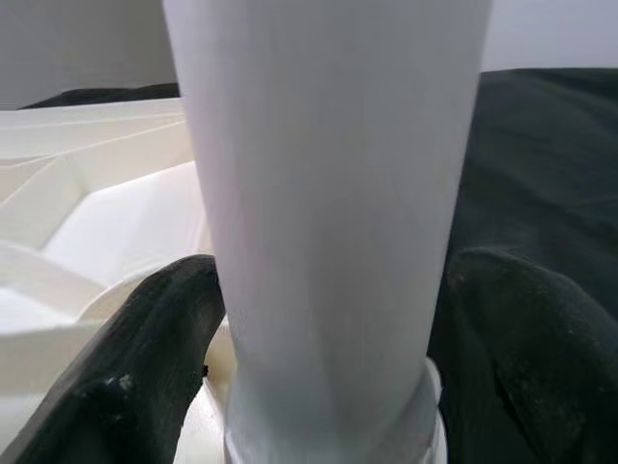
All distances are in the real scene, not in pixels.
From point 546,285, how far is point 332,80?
56mm

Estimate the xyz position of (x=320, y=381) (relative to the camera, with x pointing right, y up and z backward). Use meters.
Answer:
(0.002, -0.026, -0.067)

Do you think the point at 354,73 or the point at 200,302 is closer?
the point at 354,73

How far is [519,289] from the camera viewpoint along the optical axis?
0.242ft

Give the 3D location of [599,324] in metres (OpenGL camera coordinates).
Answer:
(0.047, -0.016, -0.063)

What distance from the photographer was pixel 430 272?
0.064m

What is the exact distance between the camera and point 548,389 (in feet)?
0.208

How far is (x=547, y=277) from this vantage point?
7.3 centimetres

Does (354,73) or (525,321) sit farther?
(525,321)

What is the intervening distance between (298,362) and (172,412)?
23 mm

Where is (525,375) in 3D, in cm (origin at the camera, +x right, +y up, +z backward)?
(3.8, -2.6, -6.8)

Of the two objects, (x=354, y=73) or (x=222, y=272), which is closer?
(x=354, y=73)

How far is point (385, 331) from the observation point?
64mm

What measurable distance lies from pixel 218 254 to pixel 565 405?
6.0cm

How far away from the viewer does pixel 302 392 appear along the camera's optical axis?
7.0 cm

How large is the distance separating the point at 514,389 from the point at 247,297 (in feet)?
0.167

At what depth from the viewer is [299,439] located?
0.075m

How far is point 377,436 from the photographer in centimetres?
7.6

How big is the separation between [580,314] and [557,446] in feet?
0.069

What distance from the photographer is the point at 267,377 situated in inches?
2.83
